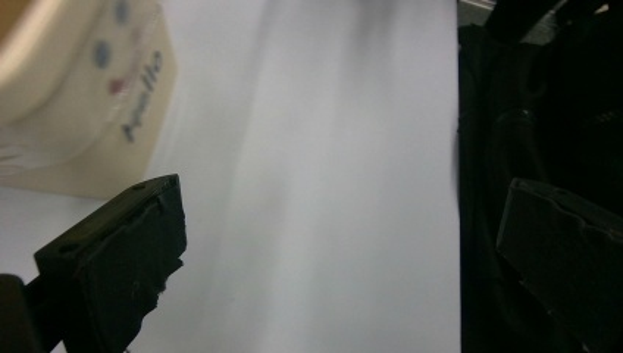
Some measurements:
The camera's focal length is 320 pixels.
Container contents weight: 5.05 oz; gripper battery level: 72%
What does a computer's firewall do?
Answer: It monitors network traffic and blocks connections that its rules don't allow.
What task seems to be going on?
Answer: The gripper seems to be moving over a white surface near a container, but the exact task isn't clear.
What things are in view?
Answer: Cream container, white surface, black gripper fingers, dark material
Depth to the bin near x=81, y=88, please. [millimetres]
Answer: 145
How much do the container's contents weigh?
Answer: 5.05 oz
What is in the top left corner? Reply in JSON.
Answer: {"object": "cream container with dots and lettering"}
